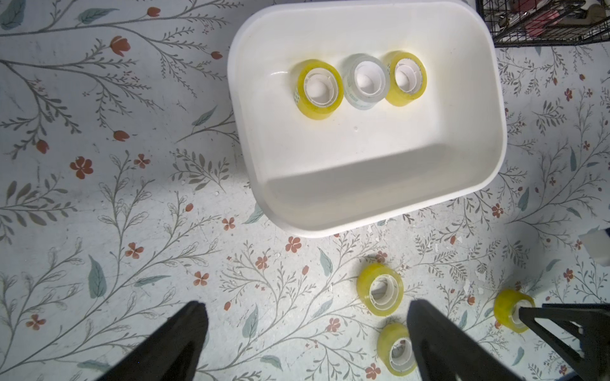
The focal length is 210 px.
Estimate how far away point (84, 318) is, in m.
0.18
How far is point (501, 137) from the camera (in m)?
0.20
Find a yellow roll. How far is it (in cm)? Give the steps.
Pixel: (407, 70)
Endpoints: (404, 52), (407, 103)
Span in pixels = √((407 - 404)² + (103 - 52)²) = 51 px
Physical span ≈ 5.3 cm
Distance = focal length × physical span / span in pixels = 210 × 5.3 / 51 = 21.8 cm
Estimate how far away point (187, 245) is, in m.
0.20
